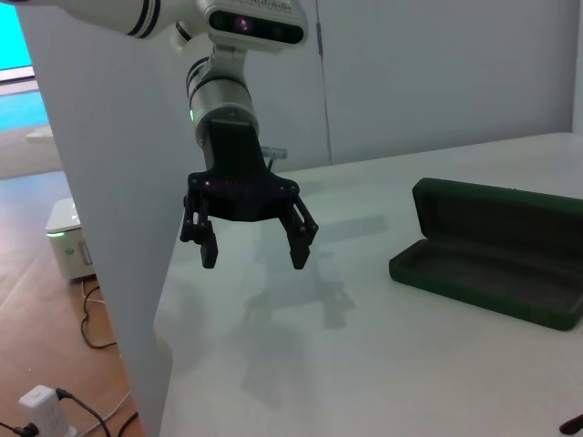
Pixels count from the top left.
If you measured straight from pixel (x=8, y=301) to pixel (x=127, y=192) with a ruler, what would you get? 144.9 centimetres
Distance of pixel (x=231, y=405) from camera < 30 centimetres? no
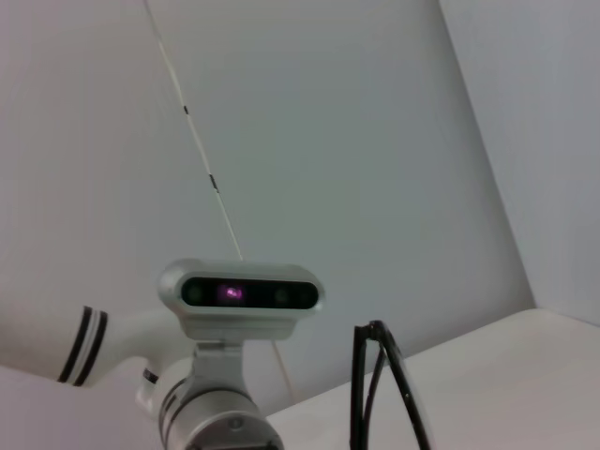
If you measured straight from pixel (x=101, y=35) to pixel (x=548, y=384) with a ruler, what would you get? 61.7 centimetres
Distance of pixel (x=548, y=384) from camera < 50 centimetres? no
